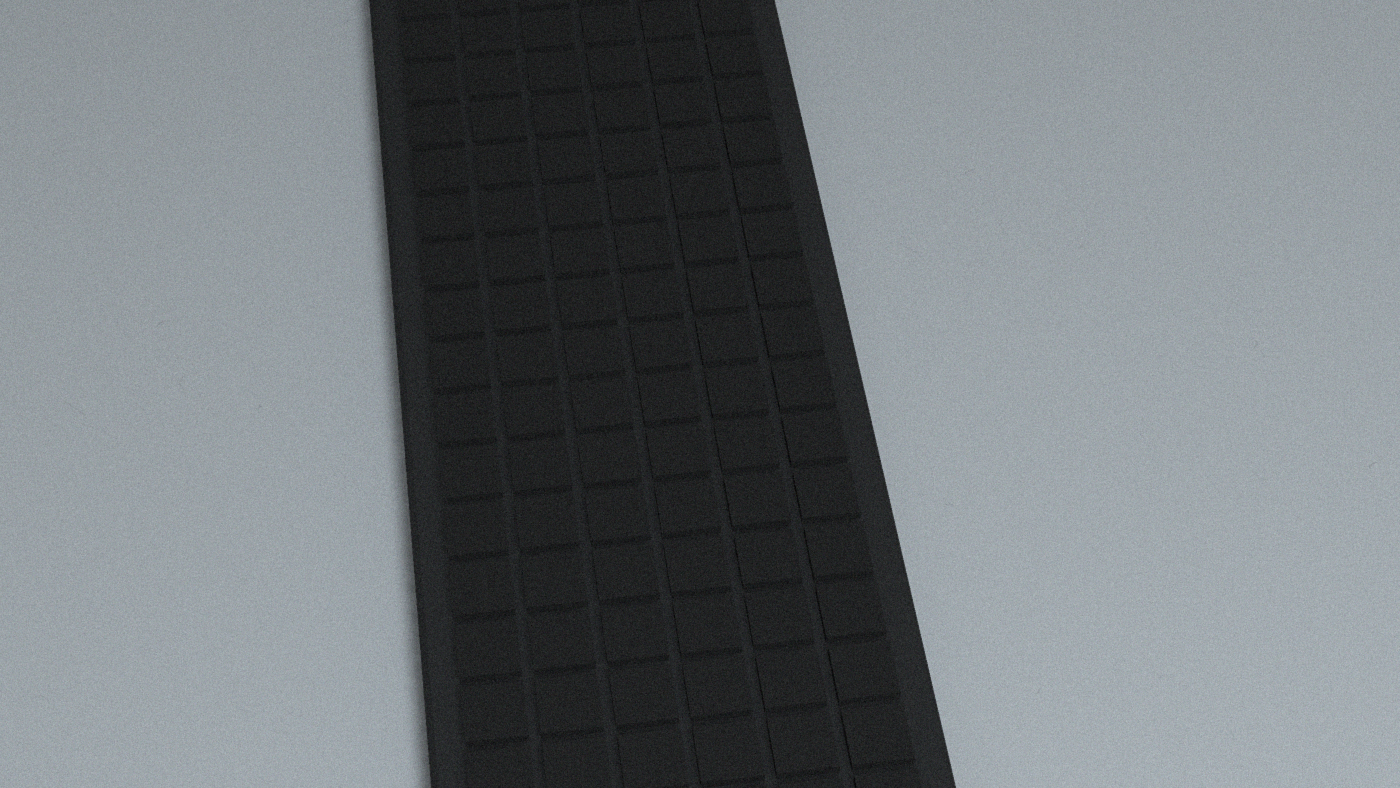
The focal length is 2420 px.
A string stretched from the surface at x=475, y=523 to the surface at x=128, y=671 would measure ten centimetres.
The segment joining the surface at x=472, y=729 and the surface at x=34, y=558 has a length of fourteen centimetres.
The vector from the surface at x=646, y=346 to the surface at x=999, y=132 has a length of fifteen centimetres.
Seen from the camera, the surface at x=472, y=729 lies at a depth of sixty-one centimetres.
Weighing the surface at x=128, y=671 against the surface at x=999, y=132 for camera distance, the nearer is the surface at x=128, y=671.
